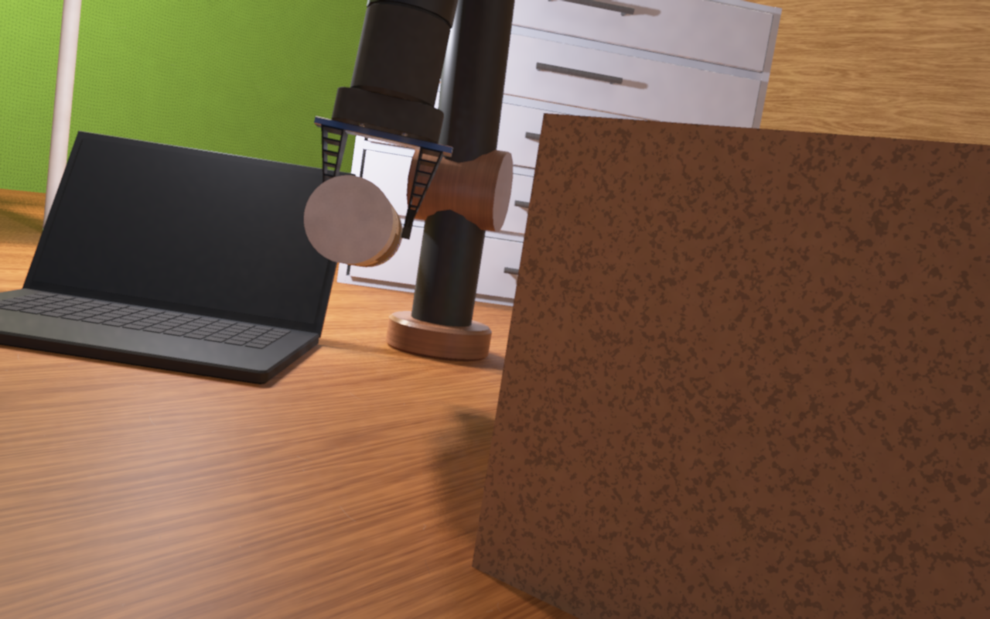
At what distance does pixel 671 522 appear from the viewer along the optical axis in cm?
35.6

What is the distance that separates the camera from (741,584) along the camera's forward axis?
1.110ft

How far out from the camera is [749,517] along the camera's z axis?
1.103 ft

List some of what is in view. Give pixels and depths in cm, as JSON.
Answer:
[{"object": "bottle", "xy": [353, 222], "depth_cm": 58.2}]

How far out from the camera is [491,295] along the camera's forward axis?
1545 mm

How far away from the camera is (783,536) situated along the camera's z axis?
0.328 metres

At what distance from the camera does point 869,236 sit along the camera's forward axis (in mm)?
309

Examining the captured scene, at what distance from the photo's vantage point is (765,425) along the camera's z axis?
332mm

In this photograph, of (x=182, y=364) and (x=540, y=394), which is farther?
(x=182, y=364)

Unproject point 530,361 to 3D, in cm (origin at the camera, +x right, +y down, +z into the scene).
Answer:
(1.7, 2.4, 39.8)

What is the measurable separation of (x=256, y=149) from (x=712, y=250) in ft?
10.195

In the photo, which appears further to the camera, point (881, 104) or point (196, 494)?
point (881, 104)

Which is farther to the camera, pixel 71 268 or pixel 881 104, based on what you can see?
pixel 881 104

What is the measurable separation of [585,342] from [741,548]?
106 millimetres

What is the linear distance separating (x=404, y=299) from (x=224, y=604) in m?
1.085

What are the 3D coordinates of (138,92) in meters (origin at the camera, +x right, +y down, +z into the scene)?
(-1.173, -0.713, 2.821)

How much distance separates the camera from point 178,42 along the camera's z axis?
9.513ft

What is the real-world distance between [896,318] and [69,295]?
0.847 metres
